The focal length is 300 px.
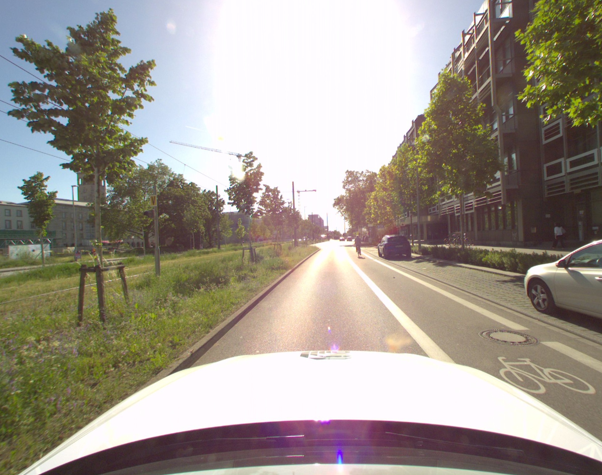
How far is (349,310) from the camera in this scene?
655cm

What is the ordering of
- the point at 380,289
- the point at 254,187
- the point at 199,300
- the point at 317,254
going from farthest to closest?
the point at 317,254 > the point at 254,187 > the point at 380,289 > the point at 199,300

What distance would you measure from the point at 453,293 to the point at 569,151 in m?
18.9

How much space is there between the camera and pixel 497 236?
24.1 m

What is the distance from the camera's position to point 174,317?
5.50 meters

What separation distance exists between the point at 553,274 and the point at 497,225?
22455 millimetres

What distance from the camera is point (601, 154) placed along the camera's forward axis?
15.3 m

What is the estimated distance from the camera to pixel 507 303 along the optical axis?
650 centimetres

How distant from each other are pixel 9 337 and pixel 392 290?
26.1 ft

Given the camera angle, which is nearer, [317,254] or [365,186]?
[317,254]

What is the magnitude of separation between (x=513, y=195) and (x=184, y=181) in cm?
7450

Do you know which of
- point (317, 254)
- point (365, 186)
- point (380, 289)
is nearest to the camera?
point (380, 289)

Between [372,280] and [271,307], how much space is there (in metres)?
5.03

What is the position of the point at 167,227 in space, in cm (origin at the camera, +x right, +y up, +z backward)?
(-3085, 232, -7314)

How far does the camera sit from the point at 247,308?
21.5 feet

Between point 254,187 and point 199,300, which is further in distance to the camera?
point 254,187

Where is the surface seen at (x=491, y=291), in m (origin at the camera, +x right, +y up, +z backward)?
(5.06, -1.42, -7.75)

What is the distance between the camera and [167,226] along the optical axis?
72.8 meters

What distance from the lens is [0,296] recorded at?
10.2 m

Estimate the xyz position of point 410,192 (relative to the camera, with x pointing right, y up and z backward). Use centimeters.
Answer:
(881, 356, -2389)

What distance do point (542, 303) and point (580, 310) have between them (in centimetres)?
81

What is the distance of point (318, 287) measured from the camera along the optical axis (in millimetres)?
9908

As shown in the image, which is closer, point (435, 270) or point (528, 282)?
point (528, 282)
